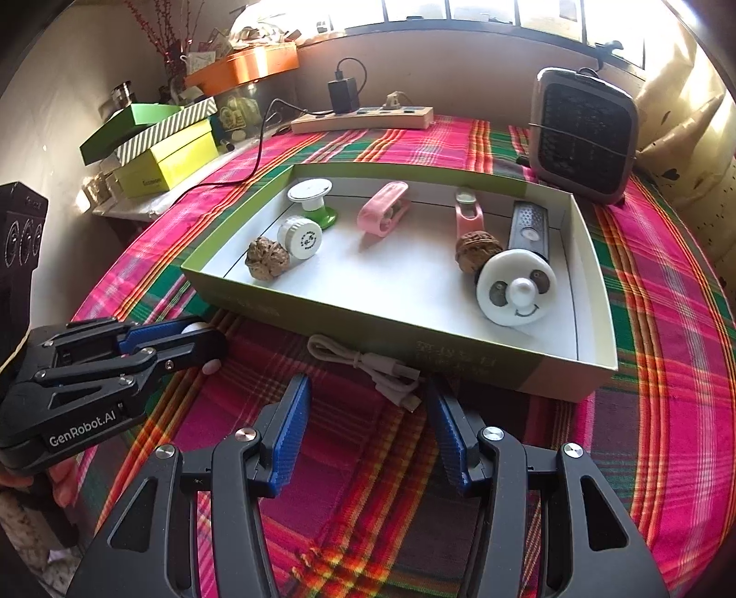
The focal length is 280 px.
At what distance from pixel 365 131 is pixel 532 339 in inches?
15.98

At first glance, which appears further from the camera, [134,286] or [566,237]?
[134,286]

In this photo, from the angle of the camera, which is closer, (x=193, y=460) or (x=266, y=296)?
(x=193, y=460)

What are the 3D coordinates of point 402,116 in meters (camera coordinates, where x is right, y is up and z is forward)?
(0.058, 0.300, 0.365)

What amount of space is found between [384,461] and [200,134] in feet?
1.979

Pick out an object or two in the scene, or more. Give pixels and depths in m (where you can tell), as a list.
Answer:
- coiled beige cable [368,364]
- shallow green-walled cardboard box [571,368]: 0.086 m

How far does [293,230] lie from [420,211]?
100 millimetres

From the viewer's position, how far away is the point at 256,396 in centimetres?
13.3

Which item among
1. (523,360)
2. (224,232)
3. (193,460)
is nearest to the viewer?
(193,460)

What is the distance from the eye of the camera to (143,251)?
26.1 centimetres

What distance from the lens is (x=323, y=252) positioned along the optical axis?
19.4 cm

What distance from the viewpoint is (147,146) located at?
318 mm

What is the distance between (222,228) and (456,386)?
7.07 inches

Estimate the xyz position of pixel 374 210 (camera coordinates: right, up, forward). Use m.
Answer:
(0.006, 0.066, 0.182)

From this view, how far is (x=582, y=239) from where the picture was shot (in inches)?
5.25

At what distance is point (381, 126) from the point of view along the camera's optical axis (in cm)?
39.2

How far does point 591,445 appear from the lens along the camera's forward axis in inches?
3.55

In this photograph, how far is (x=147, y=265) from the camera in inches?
9.38
